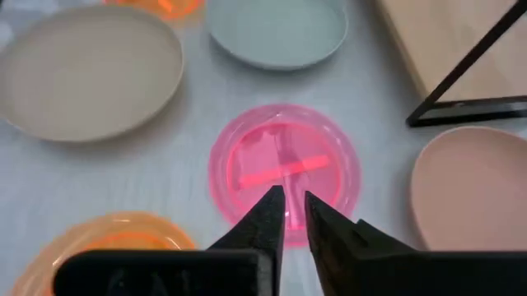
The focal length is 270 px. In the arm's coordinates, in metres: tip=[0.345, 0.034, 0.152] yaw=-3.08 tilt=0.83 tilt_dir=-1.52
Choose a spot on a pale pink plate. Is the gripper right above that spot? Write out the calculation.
Pale pink plate: at (469, 175)
Going straight down, the gripper lands at: (272, 245)
Offset right in the picture ~ 0.217 m
Offset up in the picture ~ 0.075 m
Picture right, in the arm's axes = (cos(yaw), sin(yaw)) = (cos(-3.08), sin(-3.08)) = (-0.998, -0.062)
Picture up, in the arm's axes = (-sin(yaw), cos(yaw)) = (0.062, -0.998)
Move = offset right * picture right + offset up * picture up = 0.217 * (-0.998, -0.062) + 0.075 * (0.062, -0.998) = (-0.212, -0.088) m
New position = tip + move = (0.345, 0.034) + (-0.212, -0.088) = (0.133, -0.054) m
Length of the move = sqrt((-0.212)**2 + (-0.088)**2) = 0.230 m
Lined up (within 0.02 m)? 0.230 >= 0.02, so no
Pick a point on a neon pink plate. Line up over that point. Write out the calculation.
Neon pink plate: at (281, 146)
Going straight down, the gripper lands at: (272, 245)
Offset right in the picture ~ 0.010 m
Offset up in the picture ~ 0.102 m
Picture right, in the arm's axes = (cos(yaw), sin(yaw)) = (cos(-3.08), sin(-3.08)) = (-0.998, -0.062)
Picture up, in the arm's axes = (-sin(yaw), cos(yaw)) = (0.062, -0.998)
Move = offset right * picture right + offset up * picture up = 0.010 * (-0.998, -0.062) + 0.102 * (0.062, -0.998) = (-0.004, -0.102) m
New position = tip + move = (0.345, 0.034) + (-0.004, -0.102) = (0.341, -0.068) m
Length of the move = sqrt((-0.004)**2 + (-0.102)**2) = 0.102 m
Lined up before the move (within 0.02 m)? 0.102 >= 0.02, so no
